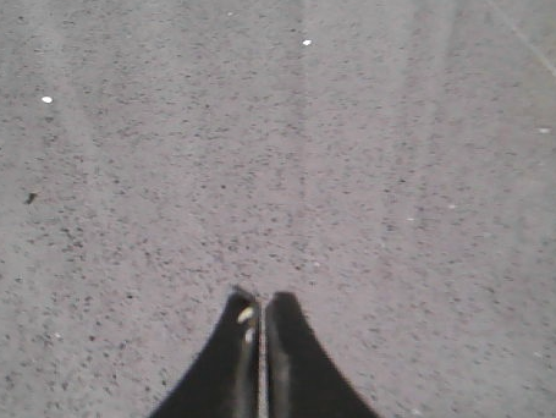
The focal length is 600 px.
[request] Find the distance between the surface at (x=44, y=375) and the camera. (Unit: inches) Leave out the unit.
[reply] 10.6
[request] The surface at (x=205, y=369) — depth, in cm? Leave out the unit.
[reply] 8.7
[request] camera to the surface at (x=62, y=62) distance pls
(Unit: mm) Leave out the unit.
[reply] 439
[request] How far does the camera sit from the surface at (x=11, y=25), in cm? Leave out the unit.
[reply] 47.8
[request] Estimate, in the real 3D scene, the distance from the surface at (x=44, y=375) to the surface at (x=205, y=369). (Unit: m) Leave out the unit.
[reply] 0.209
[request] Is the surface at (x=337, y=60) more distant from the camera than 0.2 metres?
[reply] yep
